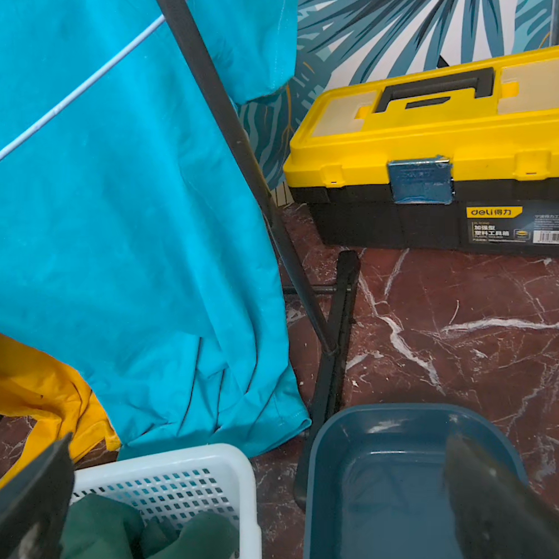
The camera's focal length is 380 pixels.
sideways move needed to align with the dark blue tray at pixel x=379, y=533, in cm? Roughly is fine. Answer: Right 11 centimeters
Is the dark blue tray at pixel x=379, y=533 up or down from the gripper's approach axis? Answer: Down
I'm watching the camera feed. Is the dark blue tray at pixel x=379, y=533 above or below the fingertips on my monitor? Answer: Below
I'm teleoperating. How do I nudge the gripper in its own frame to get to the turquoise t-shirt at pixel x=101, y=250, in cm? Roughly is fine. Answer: Left 16 centimeters, down 9 centimeters, forward 27 centimeters
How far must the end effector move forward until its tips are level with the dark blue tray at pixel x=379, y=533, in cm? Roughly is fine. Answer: 13 centimeters
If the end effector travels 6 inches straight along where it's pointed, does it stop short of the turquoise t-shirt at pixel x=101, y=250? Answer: Yes
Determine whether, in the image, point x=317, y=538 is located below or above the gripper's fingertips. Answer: Below
